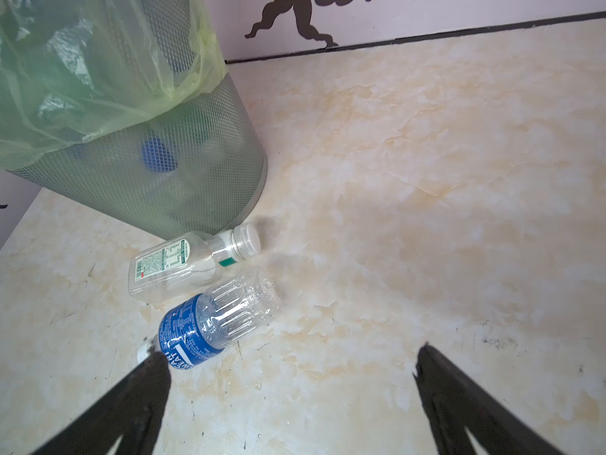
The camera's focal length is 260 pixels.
Q1. How far is the spot at (65, 262) from where the picture was taken?
A1. Approx. 17.0 inches.

Q2. What is the distance between the camera and the spot at (260, 260)?
A2. Approx. 13.2 inches.

Q3. Length of the straight line joining the spot at (211, 384) and the spot at (271, 432)?
A3. Approx. 3.2 inches.

Q4. Find the distance between the spot at (229, 252) and the camera.
A4. Approx. 12.0 inches.

Q5. Does the camera see the spot at (122, 36) from a shorter distance than the spot at (205, 313)? Return a boolean.
A5. True

